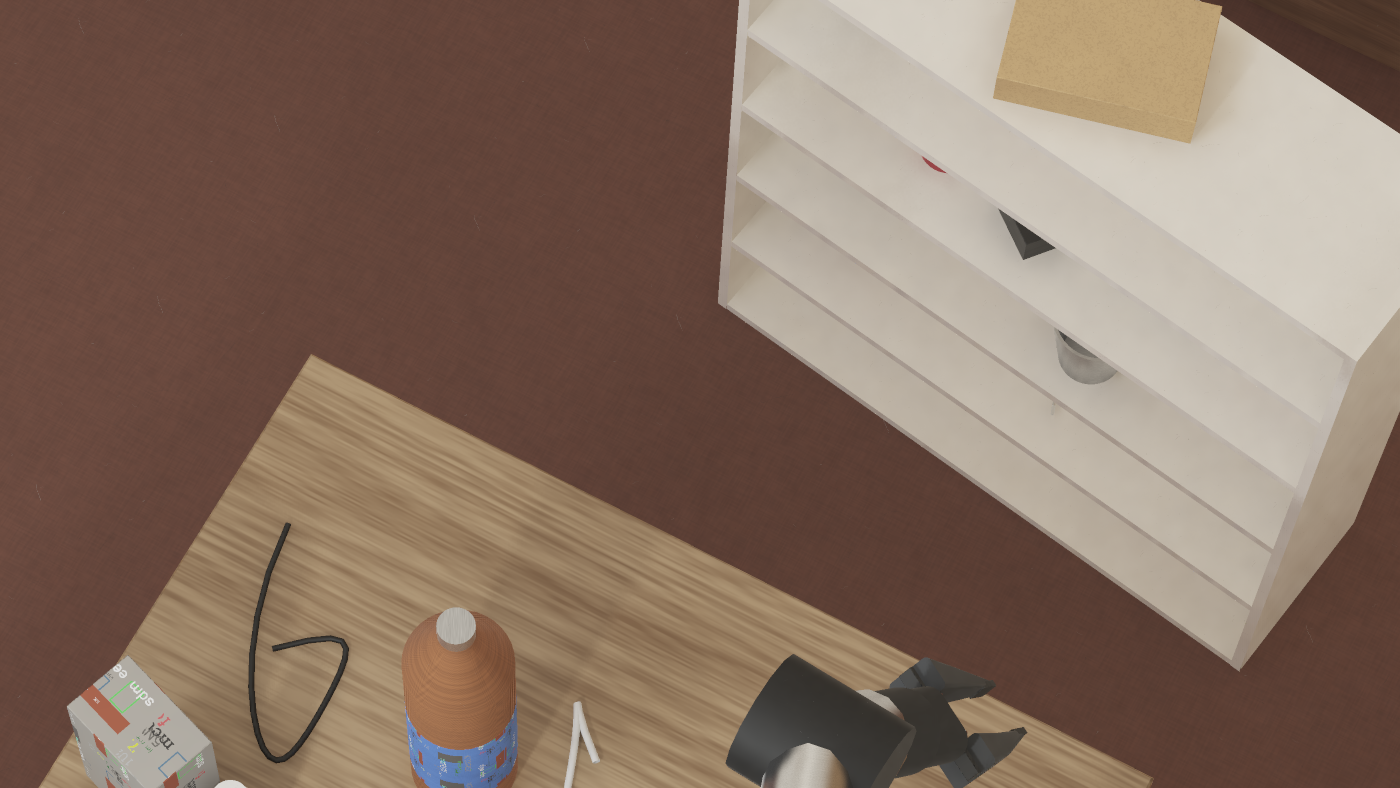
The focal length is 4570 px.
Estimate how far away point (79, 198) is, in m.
4.691
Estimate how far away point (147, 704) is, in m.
3.583
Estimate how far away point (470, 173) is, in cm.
471.5
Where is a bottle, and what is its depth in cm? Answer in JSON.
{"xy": [460, 702], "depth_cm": 350.5}
